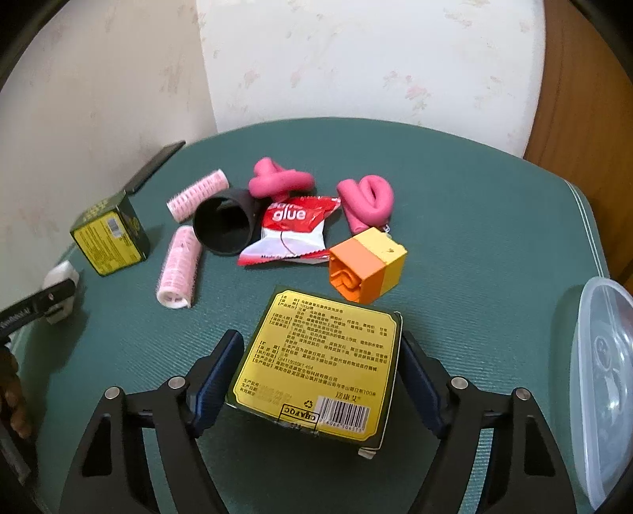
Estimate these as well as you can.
[request] Of the spot at [265, 76] and the spot at [503, 213], which has the smaller depth?
[reply] spot at [503, 213]
[request] Tell me how far it is between the spot at [425, 150] and the spot at [145, 247]. Answer in centimeters. Leave out the unit.
[reply] 31.8
[request] How far is the spot at [425, 150] from me, looking through this camera, in centimeters? Leave out the unit.
[reply] 23.5
[request] Depth-wise, the spot at [146, 127] or the spot at [145, 247]: which comes first?
[reply] spot at [145, 247]
[request] Compute the depth of the spot at [457, 90] in camera coordinates. Answer in centimeters. Leave out the unit.
[reply] 35.3
[request] Need depth of the spot at [255, 206] from the camera. Answer in centimeters. Leave out the unit.
[reply] 18.6
[request] how far is it the spot at [503, 213] to the spot at [265, 76]
Answer in centimeters. Leave out the unit.
[reply] 56.4
